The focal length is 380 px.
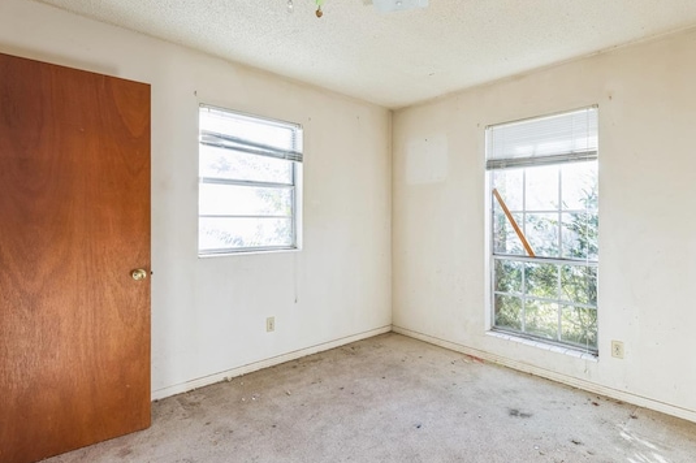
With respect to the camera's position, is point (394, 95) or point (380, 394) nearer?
point (380, 394)

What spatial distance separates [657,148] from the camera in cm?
228

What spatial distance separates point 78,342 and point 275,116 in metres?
2.04

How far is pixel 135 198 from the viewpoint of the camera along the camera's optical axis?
90.5 inches

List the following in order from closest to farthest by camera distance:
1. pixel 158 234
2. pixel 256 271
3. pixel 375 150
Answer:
pixel 158 234
pixel 256 271
pixel 375 150

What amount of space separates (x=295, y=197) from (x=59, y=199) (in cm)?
169

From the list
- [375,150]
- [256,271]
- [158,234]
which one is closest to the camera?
[158,234]

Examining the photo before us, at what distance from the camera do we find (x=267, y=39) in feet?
8.28

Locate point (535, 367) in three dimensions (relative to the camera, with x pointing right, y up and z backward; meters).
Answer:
(1.50, -1.08, -2.95)

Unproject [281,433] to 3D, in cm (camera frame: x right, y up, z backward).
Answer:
(-37, -115, -223)

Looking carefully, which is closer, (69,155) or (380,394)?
(69,155)

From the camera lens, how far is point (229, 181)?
2992mm

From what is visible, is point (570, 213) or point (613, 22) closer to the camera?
point (613, 22)

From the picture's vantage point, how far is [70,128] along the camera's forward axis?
2.11m

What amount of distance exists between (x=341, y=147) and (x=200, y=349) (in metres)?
2.11

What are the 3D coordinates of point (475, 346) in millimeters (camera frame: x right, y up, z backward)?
(1162, -1037, -3374)

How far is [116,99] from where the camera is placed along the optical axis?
2224mm

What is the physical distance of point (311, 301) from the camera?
11.5 ft

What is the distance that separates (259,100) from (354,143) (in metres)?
1.05

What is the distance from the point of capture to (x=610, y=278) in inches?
99.7

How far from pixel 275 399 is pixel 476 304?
186 centimetres

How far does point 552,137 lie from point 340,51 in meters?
1.76

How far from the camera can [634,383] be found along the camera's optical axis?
7.97ft
